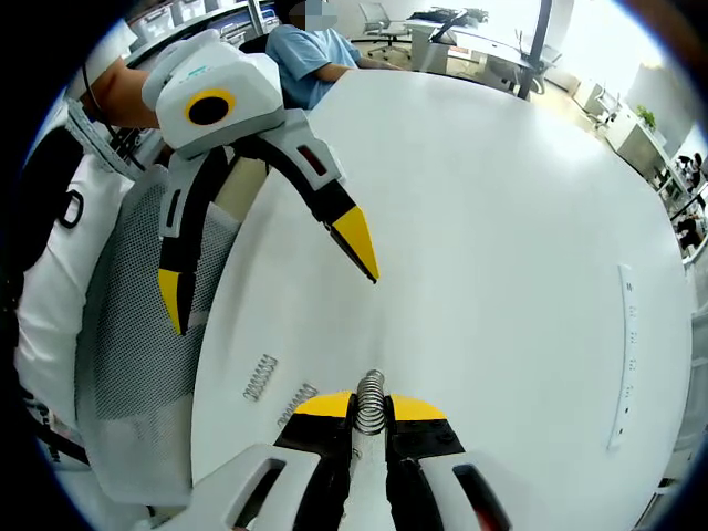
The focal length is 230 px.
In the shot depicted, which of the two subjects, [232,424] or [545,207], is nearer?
[232,424]

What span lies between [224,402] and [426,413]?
0.739ft

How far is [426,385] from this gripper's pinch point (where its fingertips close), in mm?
91

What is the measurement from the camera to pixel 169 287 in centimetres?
11.6

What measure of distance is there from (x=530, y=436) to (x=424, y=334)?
17.3 centimetres

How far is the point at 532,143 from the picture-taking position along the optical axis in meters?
0.286

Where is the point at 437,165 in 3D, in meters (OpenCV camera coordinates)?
(0.097, -0.156, 0.271)

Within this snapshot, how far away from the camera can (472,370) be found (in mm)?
194

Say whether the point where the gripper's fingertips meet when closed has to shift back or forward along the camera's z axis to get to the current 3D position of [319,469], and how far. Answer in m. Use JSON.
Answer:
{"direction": "back", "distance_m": 0.078}

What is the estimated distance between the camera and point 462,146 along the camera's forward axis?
0.282 m

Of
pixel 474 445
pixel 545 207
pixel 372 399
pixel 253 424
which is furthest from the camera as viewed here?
pixel 545 207

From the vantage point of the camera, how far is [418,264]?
0.754ft

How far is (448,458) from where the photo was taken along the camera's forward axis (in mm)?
52

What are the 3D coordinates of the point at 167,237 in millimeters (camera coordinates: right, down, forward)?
(-127, -30, 111)

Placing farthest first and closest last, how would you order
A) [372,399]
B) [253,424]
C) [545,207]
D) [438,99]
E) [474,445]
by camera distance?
[438,99] > [545,207] > [253,424] > [474,445] > [372,399]

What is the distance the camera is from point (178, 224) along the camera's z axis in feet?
0.360

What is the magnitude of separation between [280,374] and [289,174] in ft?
0.582

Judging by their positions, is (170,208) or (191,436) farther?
(191,436)

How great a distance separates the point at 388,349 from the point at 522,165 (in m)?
0.334

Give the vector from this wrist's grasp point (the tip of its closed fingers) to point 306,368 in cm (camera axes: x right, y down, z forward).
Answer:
(-5.8, 1.9, 8.1)

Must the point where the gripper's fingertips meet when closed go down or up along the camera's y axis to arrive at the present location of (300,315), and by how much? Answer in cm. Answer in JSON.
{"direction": "up", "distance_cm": 3.0}

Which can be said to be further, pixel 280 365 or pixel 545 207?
pixel 545 207

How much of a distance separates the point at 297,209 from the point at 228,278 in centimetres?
11.6

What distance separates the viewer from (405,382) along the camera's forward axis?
0.196 meters

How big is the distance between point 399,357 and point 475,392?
82 millimetres

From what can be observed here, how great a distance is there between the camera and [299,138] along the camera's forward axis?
0.122 meters

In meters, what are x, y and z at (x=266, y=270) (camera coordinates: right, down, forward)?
(-0.107, -0.014, 0.242)
